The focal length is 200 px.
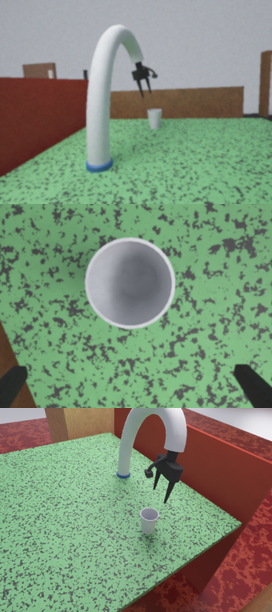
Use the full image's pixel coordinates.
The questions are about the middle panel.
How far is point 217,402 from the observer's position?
0.32 m

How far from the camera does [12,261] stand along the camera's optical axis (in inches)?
12.05

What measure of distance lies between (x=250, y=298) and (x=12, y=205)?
36.9 centimetres

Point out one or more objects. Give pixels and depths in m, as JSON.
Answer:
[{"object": "cup", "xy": [129, 283], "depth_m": 0.291}]

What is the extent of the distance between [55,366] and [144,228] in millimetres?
258

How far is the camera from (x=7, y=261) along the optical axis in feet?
1.01

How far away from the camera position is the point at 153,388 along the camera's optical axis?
1.056ft

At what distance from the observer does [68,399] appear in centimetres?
34.1

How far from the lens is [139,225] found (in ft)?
0.91

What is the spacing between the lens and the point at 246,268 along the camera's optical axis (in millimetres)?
276

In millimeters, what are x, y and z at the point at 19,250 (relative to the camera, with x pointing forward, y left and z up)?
(302, 177, 84)

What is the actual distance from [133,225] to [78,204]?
0.08 m

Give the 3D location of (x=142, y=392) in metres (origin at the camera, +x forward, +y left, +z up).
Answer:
(0.325, -0.009, -0.138)

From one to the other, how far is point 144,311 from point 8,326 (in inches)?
9.53

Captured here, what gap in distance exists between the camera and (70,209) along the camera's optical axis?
28.3cm
